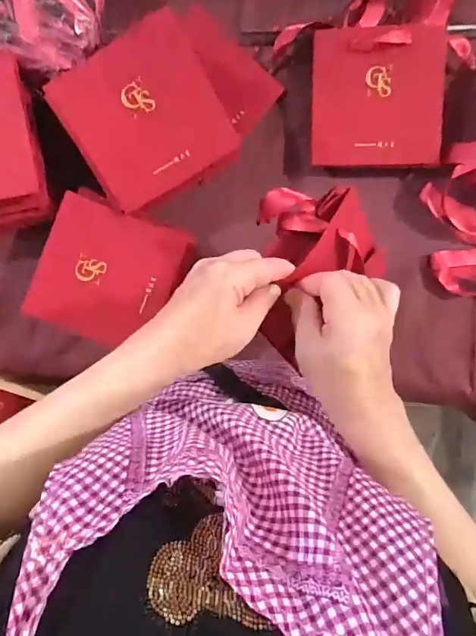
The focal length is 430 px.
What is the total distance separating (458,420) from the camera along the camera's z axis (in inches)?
51.16

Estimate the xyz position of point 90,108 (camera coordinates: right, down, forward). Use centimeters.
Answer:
(-14.4, -20.4, 42.2)

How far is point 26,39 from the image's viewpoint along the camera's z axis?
437 mm

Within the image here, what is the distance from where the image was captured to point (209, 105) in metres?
0.44

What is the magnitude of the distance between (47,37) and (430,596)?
22.02 inches

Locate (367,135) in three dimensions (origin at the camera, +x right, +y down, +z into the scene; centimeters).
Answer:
(14.5, -20.4, 48.5)

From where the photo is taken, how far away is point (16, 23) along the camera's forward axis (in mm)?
431

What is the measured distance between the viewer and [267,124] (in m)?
0.50

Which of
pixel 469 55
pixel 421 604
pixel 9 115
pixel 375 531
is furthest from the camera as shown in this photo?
pixel 469 55

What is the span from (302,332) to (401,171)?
27.7cm

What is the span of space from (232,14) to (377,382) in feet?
1.51

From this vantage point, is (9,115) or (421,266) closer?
(9,115)

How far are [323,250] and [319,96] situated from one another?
229 millimetres

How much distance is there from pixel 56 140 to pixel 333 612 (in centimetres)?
50.4

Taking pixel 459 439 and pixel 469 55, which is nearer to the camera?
pixel 469 55

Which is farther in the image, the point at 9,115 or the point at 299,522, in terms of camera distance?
the point at 9,115

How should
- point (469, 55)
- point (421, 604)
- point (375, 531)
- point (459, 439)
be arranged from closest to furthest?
point (421, 604) → point (375, 531) → point (469, 55) → point (459, 439)

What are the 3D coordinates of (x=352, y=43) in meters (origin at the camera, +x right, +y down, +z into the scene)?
(0.122, -0.291, 0.460)

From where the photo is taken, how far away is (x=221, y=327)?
0.30 meters

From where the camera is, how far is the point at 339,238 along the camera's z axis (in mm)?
365

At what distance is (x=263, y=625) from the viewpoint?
0.18m

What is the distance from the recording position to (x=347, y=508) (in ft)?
0.82

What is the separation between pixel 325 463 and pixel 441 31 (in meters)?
0.48
